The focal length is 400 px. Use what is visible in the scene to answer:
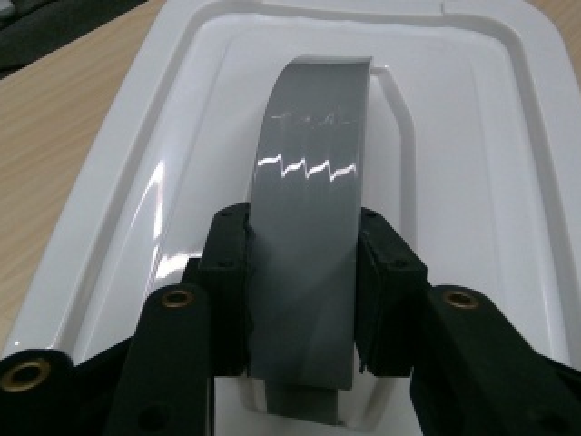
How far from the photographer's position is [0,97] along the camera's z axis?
1.057 ft

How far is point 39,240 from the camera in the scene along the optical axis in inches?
10.30

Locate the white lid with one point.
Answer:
(503, 182)

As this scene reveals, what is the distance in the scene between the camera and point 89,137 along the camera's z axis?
0.998 feet

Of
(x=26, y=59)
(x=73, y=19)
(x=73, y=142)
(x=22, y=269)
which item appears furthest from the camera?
(x=73, y=19)

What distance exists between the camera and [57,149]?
0.977 ft

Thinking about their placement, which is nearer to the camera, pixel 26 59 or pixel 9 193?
pixel 9 193

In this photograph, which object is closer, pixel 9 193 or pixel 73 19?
pixel 9 193

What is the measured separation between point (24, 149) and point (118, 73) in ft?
0.338

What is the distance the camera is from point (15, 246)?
0.259 meters

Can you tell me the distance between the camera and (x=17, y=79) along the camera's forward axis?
0.332 metres

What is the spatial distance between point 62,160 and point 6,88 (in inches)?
4.22

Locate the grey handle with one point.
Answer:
(311, 218)

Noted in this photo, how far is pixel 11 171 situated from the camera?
287 mm

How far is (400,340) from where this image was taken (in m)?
0.079

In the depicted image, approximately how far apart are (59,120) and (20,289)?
145 millimetres

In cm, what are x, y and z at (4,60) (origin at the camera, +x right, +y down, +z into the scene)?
(-95.5, -52.5, 123.8)

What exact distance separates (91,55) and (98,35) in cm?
2.8

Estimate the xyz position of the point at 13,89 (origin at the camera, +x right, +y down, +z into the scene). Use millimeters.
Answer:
(-243, -112, 326)
